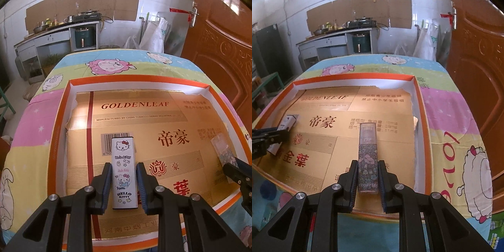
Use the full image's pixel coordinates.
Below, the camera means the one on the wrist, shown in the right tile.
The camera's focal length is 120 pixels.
measured depth of the white box seen at (287,122) (millimetres): 163
farther from camera (the narrow floral lip-product box seen at (367,155) vs the tray seen at (419,108)): tray
point-to-point distance the tray seen at (419,108)–the white box seen at (287,122) (millimetres): 217
distance camera to the surface at (307,217) (millimetres): 49
